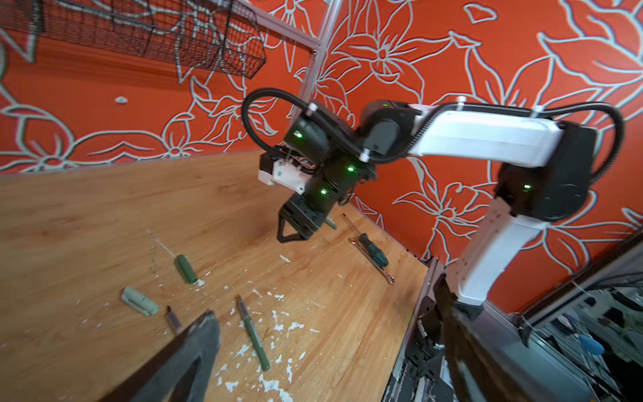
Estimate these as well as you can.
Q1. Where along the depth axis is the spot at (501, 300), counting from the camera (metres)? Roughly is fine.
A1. Maybe 0.71 m.

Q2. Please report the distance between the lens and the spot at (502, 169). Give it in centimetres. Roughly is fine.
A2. That's 38 cm.

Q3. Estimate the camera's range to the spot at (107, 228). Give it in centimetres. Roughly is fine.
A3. 41 cm from the camera.

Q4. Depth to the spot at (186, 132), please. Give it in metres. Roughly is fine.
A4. Around 0.65 m.

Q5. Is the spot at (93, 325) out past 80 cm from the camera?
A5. No.

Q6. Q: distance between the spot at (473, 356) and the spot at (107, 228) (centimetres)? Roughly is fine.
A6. Around 56 cm, point to point.

